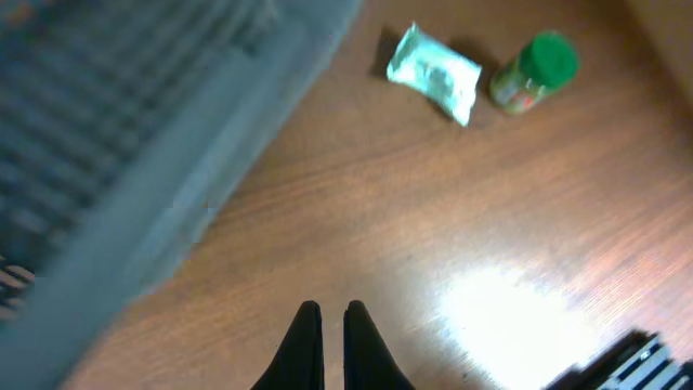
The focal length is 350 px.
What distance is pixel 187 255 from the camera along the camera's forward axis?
0.330 m

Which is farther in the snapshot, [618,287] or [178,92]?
[618,287]

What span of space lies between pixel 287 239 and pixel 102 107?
20.9 cm

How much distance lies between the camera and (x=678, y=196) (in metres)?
0.532

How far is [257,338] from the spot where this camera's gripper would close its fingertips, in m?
0.265

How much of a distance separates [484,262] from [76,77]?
45.9cm

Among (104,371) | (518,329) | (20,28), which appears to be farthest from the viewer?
(518,329)

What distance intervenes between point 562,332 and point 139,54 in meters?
0.553

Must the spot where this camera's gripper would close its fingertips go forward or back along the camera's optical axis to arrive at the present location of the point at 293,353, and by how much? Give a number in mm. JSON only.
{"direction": "back", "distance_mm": 30}

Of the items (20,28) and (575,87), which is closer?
(20,28)

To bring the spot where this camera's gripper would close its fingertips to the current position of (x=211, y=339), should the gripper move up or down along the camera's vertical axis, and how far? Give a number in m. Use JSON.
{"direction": "down", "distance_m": 0.097}

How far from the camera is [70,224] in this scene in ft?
0.937

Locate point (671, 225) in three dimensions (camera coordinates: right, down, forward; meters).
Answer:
(0.477, 0.044, 0.511)

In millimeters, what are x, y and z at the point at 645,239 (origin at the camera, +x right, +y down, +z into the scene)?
(421, 62, 490)

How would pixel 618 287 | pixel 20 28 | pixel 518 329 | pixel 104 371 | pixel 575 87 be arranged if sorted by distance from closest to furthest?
1. pixel 104 371
2. pixel 20 28
3. pixel 518 329
4. pixel 618 287
5. pixel 575 87

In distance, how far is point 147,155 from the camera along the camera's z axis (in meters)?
0.316

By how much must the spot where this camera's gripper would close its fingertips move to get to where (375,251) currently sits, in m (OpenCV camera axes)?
(0.031, 0.027, 0.285)

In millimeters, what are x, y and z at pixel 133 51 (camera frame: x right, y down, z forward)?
(-208, -140, 338)

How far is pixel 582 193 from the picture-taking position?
18.94 inches

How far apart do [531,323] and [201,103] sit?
1.423ft

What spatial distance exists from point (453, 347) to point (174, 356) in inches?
10.79

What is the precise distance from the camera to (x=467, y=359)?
0.376 metres

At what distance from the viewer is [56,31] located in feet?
1.059

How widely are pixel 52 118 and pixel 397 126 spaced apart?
0.344 m

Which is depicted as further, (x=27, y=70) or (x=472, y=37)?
(x=472, y=37)

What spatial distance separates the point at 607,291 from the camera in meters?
0.449

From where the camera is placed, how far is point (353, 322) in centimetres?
8.1
